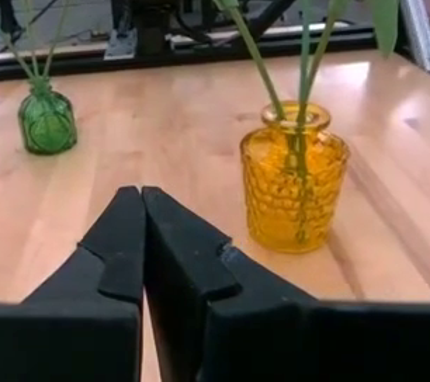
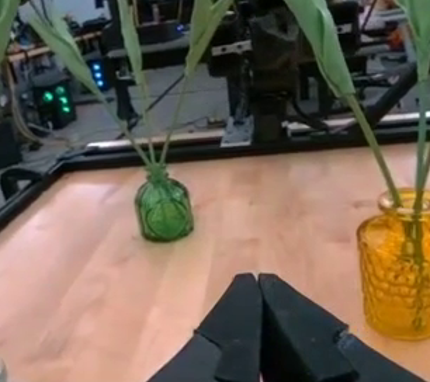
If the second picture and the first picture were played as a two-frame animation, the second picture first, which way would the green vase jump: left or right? left
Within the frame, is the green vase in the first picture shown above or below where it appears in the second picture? above
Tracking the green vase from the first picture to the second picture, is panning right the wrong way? no
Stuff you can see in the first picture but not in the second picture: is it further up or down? down
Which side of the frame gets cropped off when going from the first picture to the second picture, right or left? right
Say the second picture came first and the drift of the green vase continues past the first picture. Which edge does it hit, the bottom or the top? the top
